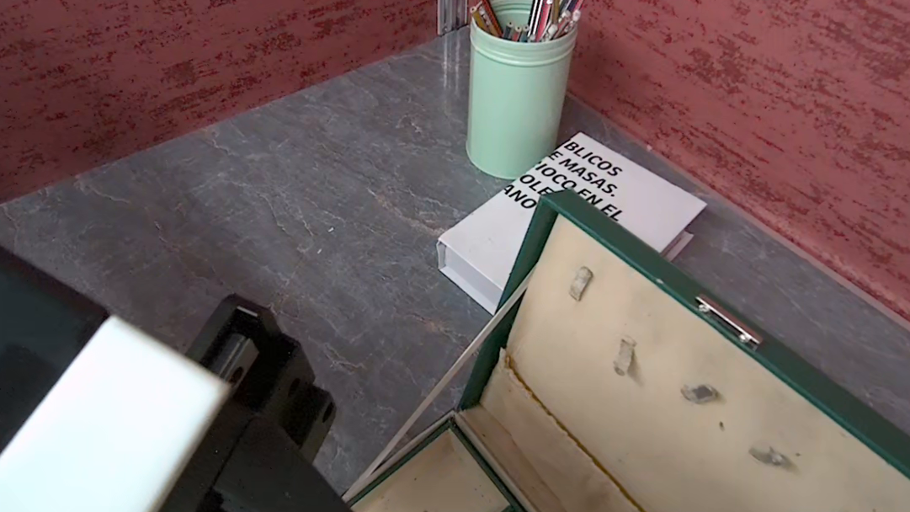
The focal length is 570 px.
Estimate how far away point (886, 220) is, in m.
0.529
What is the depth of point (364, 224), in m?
0.593
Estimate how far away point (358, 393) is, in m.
0.466
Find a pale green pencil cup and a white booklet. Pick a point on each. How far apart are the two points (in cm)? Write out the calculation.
Pale green pencil cup: pixel (518, 72), depth ≈ 54.9 cm
White booklet: pixel (647, 205), depth ≈ 55.4 cm
Gap across the image ≈ 17.4 cm
Depth gap = 55.4 − 54.9 = 0.5 cm
Distance = √(gap across the image² + depth gap²) = √(17.4² + 0.5²) = 17.4 cm
